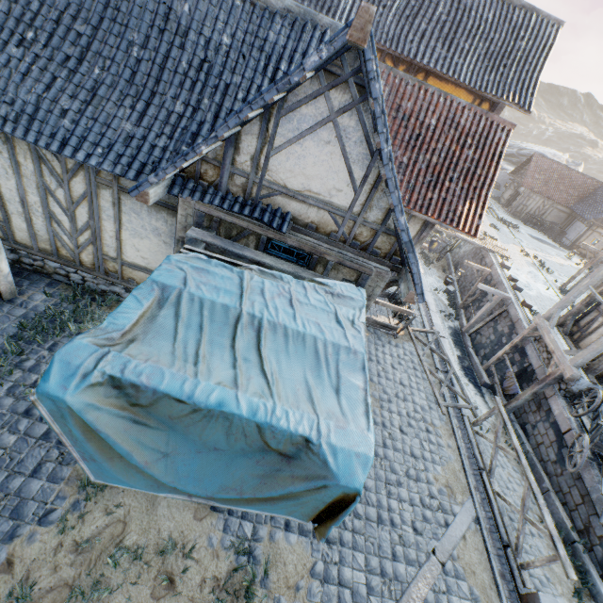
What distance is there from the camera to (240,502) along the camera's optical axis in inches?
140

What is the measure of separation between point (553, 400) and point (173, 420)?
42.4 ft

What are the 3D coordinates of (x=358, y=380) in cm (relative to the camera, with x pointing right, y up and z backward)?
(74, -102, -391)

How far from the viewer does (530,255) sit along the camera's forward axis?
2344 cm

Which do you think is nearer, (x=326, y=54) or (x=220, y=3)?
(x=326, y=54)

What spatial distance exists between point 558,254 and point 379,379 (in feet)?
94.6

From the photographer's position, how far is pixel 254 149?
4.86 meters

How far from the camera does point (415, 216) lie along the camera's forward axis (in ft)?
32.7

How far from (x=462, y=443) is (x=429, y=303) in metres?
5.82

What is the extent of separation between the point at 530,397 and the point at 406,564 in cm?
942

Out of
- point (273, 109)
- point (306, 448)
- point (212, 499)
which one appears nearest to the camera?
point (306, 448)

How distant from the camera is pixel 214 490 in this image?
325cm

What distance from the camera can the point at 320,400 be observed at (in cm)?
349

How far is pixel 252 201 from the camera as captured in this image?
211 inches

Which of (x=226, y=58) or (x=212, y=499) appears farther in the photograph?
(x=226, y=58)

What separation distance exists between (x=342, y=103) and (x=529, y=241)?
30.3 meters

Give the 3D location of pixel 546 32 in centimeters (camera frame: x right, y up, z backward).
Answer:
(972, 1065, -1194)

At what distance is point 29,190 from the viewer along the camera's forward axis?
607 centimetres

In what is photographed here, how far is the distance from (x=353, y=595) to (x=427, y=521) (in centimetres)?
208

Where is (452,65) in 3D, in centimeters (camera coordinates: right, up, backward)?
(578, 901, -1152)

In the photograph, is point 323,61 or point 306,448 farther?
point 323,61

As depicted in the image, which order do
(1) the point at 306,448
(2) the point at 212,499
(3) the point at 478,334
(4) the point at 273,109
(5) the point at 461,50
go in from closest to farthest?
(1) the point at 306,448 → (2) the point at 212,499 → (4) the point at 273,109 → (5) the point at 461,50 → (3) the point at 478,334

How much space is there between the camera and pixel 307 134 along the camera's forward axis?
4590 millimetres
